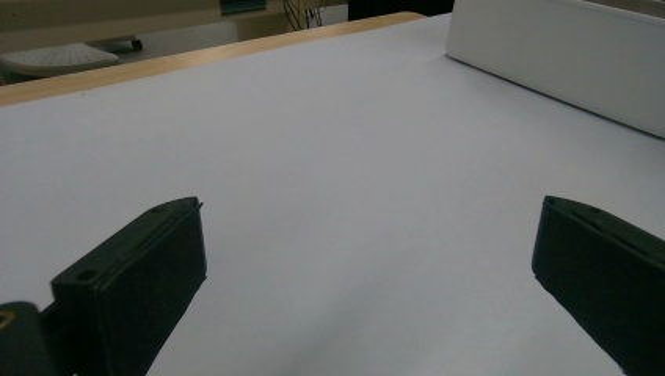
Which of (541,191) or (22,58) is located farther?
(22,58)

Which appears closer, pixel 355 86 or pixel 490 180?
pixel 490 180

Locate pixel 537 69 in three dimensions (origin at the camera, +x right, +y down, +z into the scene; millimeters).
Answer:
(222, -129, 368)

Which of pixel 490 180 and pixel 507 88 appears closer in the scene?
pixel 490 180

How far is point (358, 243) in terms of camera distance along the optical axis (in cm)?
20.2

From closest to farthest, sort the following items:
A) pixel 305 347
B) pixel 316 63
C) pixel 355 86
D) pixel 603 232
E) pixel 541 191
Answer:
pixel 603 232, pixel 305 347, pixel 541 191, pixel 355 86, pixel 316 63

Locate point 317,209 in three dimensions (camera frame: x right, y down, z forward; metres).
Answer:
(-0.010, 0.014, 0.221)

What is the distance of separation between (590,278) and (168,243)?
0.093m

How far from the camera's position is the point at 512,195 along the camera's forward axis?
246 mm

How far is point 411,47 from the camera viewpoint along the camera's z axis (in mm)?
463

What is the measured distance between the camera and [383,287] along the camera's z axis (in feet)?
0.592

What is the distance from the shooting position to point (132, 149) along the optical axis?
25.2cm

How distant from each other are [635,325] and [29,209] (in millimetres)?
278

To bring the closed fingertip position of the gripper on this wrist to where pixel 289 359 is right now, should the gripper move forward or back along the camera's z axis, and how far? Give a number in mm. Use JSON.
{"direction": "forward", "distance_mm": 36}

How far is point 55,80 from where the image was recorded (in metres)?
0.365

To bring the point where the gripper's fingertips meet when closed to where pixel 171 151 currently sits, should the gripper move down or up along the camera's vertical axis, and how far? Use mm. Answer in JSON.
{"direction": "up", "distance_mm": 35}

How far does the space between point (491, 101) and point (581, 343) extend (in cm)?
26.1

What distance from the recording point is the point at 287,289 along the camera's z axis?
0.576 feet

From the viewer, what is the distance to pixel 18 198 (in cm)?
20.8

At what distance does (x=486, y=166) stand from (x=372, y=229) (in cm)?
12.1

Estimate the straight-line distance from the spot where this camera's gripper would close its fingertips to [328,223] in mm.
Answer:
100

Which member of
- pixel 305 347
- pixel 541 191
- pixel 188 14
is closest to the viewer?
pixel 305 347

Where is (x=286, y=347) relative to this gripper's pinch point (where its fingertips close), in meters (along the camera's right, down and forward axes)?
(-0.031, 0.064, 0.040)

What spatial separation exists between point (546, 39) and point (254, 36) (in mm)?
1760

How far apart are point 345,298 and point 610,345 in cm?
11.7

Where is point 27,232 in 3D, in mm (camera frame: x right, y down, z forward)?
(-172, 25, 190)

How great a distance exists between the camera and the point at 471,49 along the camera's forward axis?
0.412 meters
